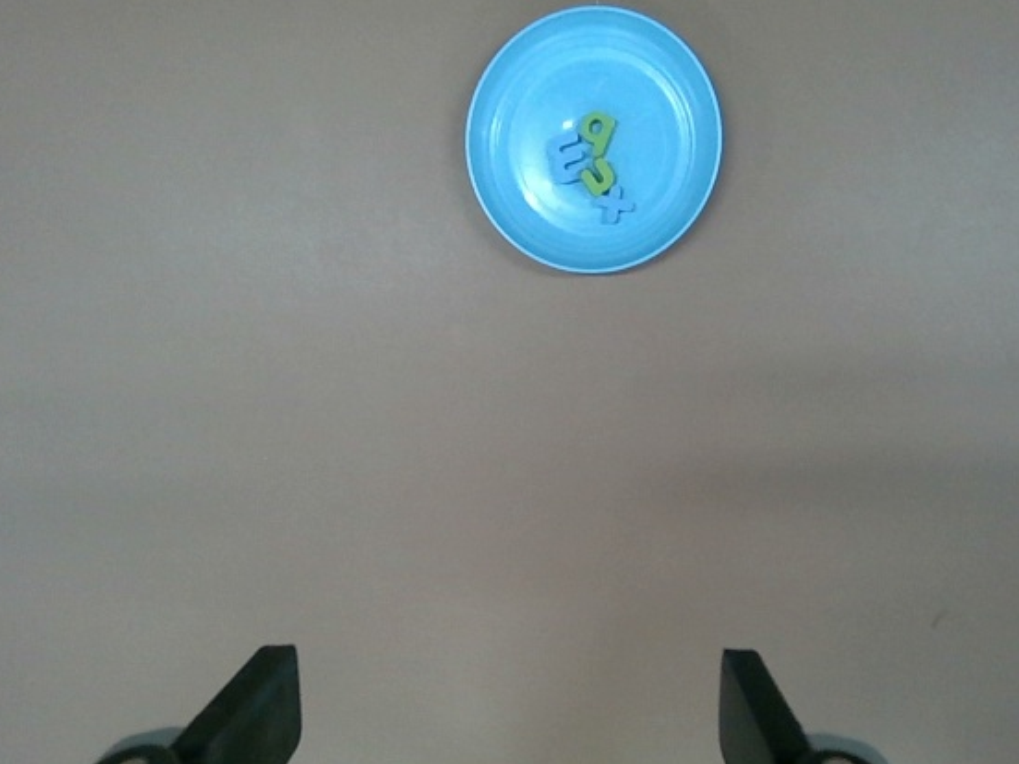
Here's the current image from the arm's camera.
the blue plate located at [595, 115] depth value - 56.9 cm
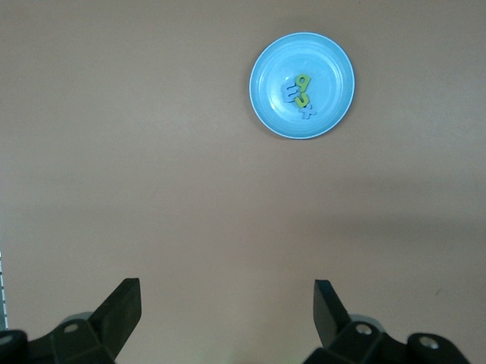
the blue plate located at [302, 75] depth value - 57.7 cm
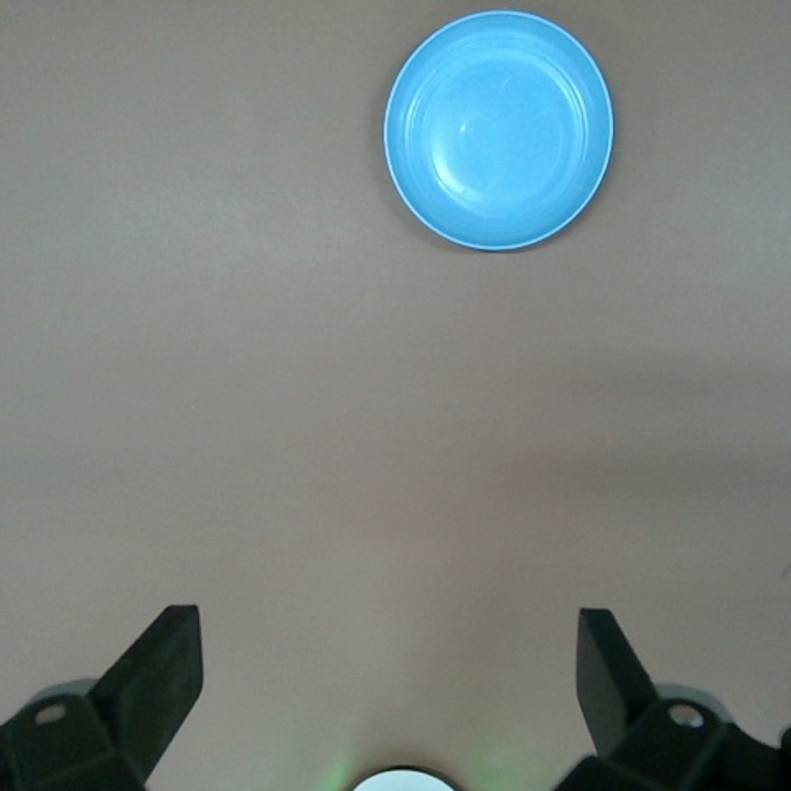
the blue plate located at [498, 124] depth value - 57.4 cm
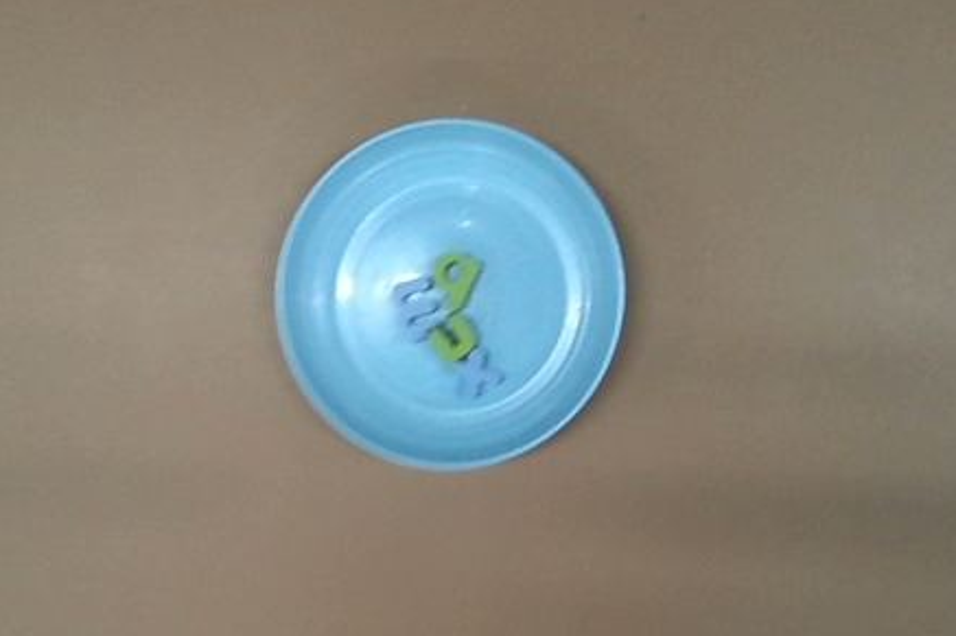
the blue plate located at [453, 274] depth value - 50.3 cm
